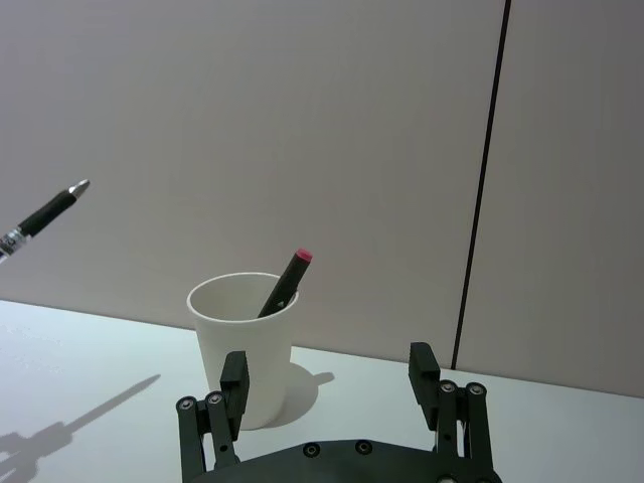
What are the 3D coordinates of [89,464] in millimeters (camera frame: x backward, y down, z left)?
(-315, 179, 186)

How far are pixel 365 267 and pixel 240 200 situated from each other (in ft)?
0.471

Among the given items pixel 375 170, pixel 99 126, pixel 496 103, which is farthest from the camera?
pixel 99 126

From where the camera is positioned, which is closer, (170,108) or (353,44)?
(353,44)

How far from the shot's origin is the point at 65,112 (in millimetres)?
417

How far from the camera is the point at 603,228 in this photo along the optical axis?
13.07 inches

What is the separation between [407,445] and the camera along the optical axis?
0.327m

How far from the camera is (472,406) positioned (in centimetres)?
13.1

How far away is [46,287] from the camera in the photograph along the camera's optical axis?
19.97 inches

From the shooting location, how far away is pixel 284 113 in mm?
367

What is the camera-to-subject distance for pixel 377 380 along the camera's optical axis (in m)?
0.391

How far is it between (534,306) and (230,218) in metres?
0.310

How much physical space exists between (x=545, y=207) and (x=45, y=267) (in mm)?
566

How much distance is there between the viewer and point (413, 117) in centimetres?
34.1

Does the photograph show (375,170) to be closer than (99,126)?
Yes

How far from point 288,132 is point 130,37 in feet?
0.585

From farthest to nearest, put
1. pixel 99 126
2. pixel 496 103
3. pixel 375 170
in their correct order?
pixel 99 126, pixel 375 170, pixel 496 103

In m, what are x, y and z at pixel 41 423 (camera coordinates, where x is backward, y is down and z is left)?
(-0.350, 0.162, 0.249)

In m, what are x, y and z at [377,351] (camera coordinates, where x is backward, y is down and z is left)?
(-0.423, 0.118, -0.061)

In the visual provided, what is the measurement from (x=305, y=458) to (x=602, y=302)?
0.360m

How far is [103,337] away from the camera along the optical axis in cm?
45.3

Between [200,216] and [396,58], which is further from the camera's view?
[200,216]

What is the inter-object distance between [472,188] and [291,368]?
0.249 m
